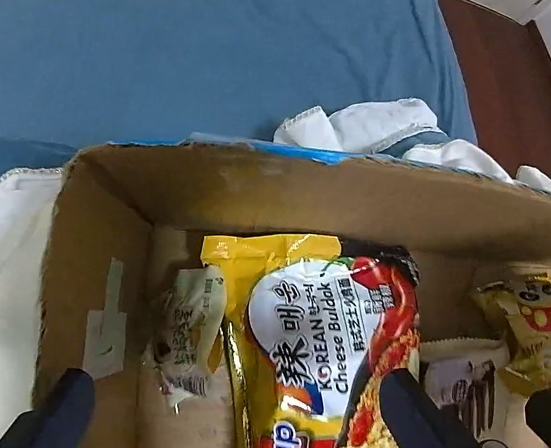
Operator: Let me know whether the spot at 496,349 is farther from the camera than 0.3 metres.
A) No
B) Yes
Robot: A)
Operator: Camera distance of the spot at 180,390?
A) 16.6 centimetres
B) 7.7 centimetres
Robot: A)
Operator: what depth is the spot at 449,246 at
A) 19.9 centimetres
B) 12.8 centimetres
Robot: A)
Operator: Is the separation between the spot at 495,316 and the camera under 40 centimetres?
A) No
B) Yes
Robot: B)
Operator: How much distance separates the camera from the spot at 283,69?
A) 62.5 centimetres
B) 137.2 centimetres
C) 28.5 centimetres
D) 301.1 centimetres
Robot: A)
